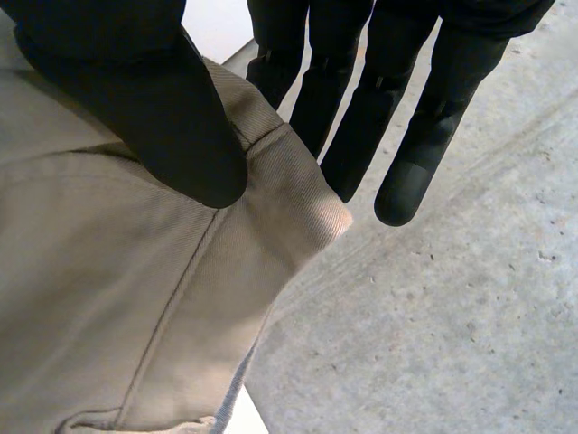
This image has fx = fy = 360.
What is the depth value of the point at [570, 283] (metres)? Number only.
0.559
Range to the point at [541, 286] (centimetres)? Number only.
57.0
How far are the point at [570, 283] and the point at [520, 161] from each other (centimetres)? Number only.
21.6
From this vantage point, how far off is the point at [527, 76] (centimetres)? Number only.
65.2
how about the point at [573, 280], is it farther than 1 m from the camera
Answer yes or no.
no
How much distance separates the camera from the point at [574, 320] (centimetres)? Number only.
54.6
